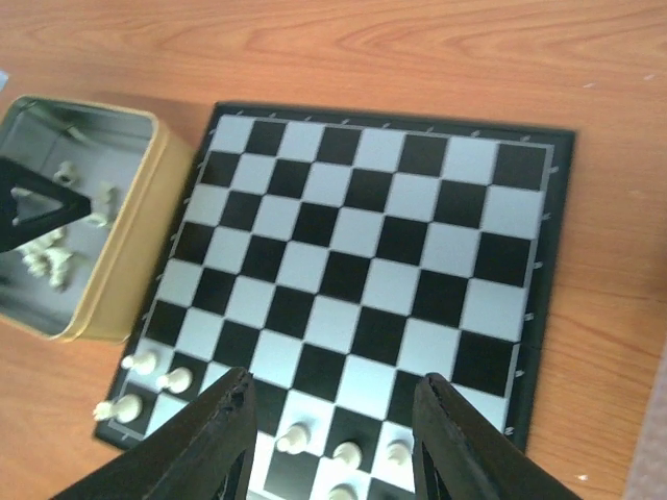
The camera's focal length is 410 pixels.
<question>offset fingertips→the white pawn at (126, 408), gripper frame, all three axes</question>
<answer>left by 14.8 centimeters, then down by 15.8 centimeters, then forward by 12.6 centimeters</answer>
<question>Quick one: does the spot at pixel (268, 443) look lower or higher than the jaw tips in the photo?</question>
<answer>lower</answer>
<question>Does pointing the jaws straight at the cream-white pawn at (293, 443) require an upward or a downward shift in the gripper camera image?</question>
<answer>down</answer>
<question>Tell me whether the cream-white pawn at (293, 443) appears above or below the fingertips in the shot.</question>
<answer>below</answer>
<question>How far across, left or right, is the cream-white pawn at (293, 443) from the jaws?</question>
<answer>left by 2.7 centimeters</answer>
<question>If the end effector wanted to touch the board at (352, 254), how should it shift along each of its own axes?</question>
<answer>right by 0.9 centimeters, then down by 6.0 centimeters, then forward by 17.5 centimeters</answer>
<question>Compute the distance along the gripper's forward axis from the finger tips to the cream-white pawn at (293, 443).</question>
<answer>9.2 centimeters</answer>
